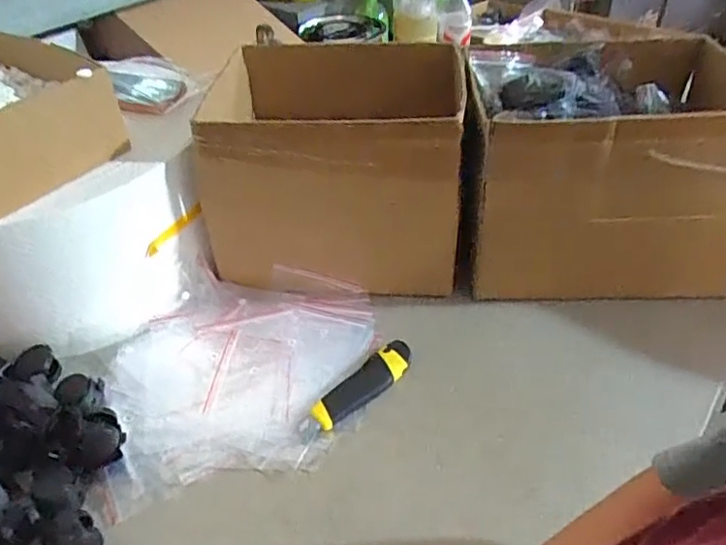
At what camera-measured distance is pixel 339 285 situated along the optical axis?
2.522ft

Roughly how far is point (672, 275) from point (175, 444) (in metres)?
0.602

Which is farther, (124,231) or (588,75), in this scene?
(588,75)

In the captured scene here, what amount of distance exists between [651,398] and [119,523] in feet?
1.786

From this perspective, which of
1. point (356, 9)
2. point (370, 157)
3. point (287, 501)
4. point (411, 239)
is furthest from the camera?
point (356, 9)

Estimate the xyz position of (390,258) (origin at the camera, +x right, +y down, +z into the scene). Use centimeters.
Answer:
(3.3, -1.8, 73.4)

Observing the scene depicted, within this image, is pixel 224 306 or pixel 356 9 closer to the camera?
pixel 224 306

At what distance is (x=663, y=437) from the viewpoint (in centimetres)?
59.8

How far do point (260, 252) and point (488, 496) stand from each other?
383mm

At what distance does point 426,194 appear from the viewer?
67.3cm

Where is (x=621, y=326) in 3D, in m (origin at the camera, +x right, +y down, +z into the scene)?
(0.322, 0.066, 0.755)

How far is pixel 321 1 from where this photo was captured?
5.539 feet

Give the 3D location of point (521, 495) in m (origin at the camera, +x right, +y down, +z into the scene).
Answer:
(0.148, 0.207, 0.567)

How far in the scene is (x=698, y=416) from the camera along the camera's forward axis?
0.604 m

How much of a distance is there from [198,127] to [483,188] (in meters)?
0.329

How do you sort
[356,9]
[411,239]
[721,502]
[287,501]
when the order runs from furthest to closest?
[356,9] > [411,239] > [287,501] > [721,502]

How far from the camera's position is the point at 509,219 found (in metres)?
0.674

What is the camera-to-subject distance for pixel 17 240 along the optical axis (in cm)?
61.3

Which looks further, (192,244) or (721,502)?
(192,244)

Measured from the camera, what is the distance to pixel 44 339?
27.31 inches

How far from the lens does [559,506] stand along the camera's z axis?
0.553m

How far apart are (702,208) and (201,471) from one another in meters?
0.604

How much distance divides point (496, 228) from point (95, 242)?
456mm
